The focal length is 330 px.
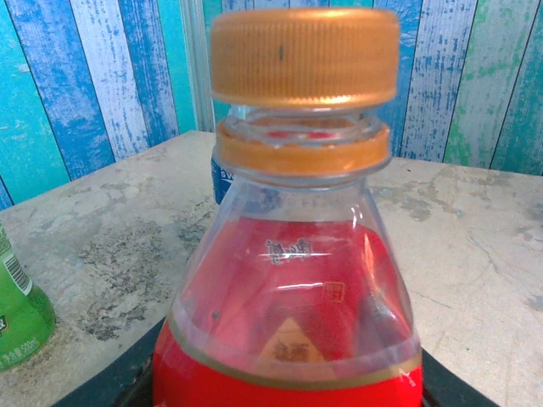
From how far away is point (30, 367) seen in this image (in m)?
0.248

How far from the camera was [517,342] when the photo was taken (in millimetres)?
257

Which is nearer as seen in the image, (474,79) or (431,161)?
(474,79)

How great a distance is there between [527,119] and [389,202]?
1.033 ft

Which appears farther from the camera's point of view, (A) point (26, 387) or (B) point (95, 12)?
(B) point (95, 12)

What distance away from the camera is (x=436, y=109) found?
23.92 inches

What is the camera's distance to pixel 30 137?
19.78 inches

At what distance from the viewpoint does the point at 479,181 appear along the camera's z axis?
1.699 ft

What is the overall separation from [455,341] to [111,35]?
2.260 ft

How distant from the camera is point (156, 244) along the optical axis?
38.6 cm

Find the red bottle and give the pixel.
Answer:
(288, 322)

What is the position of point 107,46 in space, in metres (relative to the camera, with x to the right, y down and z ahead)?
(-0.299, -0.284, 0.591)

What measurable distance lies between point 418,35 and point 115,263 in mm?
593

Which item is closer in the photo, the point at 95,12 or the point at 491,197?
the point at 491,197

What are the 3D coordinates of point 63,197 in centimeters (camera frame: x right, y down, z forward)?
(-32.0, -0.9, 50.0)

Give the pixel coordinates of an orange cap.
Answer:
[304,55]

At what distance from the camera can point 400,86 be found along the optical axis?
61.8cm

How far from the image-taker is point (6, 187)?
0.485 m

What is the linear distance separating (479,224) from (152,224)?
0.414m
